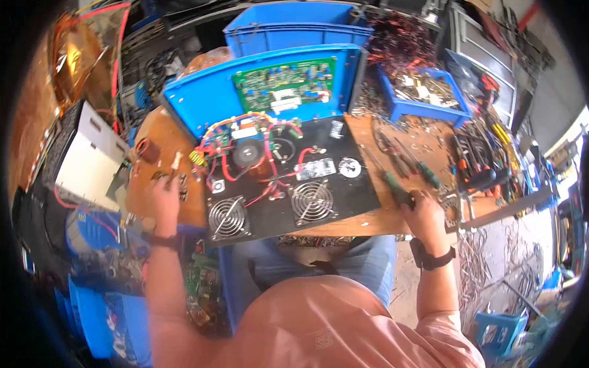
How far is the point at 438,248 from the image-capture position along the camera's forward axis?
0.899ft

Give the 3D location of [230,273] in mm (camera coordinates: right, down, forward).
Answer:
(-236, 325, 622)

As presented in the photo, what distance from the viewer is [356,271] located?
489mm

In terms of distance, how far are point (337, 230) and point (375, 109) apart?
0.378 metres

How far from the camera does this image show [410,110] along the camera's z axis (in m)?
0.475

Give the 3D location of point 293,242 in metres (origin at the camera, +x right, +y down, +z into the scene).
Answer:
(-0.005, 0.349, 1.121)

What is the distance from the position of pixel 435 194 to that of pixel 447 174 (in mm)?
87

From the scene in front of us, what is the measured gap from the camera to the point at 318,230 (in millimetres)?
406

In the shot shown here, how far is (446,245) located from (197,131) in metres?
0.619

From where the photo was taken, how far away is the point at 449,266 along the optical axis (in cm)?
26.3

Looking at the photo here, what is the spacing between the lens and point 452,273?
0.844 feet

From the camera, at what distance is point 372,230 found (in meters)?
0.400

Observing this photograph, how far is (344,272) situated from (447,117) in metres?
0.622

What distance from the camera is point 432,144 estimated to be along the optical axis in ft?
1.541

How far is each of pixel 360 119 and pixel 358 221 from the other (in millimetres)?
291

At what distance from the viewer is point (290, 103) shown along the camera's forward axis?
396 mm

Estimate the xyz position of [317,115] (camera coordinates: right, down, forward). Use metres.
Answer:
(0.058, -0.178, 0.473)
